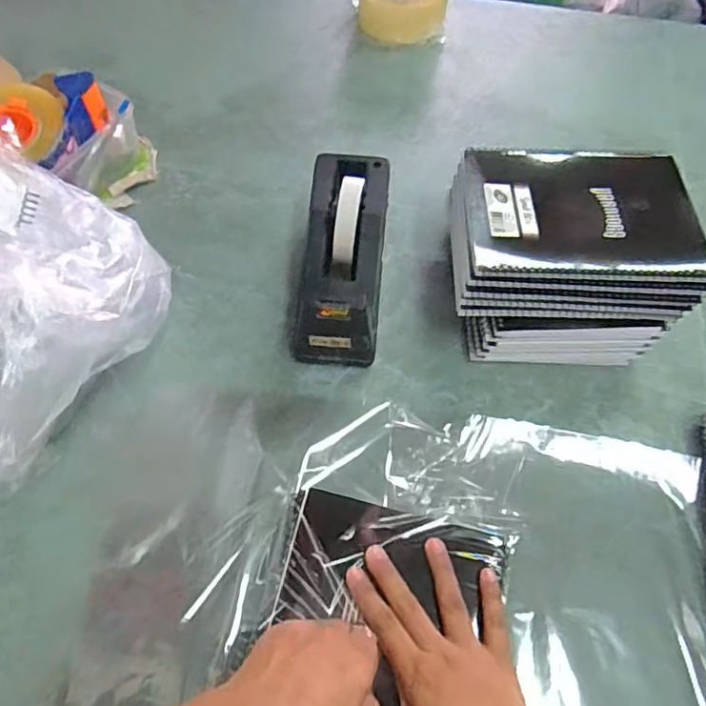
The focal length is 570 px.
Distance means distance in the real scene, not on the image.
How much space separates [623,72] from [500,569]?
0.79 meters

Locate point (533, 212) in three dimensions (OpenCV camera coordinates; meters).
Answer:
(0.160, -0.125, 0.510)

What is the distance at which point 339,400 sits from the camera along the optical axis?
0.55 metres

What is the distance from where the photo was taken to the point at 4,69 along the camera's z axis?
77.3 centimetres

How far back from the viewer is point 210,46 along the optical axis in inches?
34.77

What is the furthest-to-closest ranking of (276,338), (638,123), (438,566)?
(638,123), (276,338), (438,566)

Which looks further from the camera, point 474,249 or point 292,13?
point 292,13

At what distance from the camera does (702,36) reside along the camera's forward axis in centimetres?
92.7

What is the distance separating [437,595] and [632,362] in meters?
0.32

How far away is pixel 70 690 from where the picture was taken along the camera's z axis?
419 millimetres

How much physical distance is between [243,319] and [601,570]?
0.40 meters

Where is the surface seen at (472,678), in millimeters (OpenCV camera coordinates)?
(71, 196, 355)

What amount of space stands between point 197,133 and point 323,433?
0.48 m

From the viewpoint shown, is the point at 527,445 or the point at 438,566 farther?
the point at 527,445

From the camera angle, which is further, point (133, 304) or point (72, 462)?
point (72, 462)

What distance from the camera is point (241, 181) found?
71.5cm

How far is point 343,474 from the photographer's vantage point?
488 millimetres

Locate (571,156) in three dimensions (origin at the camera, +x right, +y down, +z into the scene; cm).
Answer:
(21.1, -19.0, 55.5)

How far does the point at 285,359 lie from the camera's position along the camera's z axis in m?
0.57

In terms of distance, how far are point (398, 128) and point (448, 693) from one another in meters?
0.65

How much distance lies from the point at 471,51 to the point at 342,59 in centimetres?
20.1

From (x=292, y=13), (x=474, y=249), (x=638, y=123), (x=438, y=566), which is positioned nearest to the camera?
(x=438, y=566)

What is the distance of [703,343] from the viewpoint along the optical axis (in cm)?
58.0
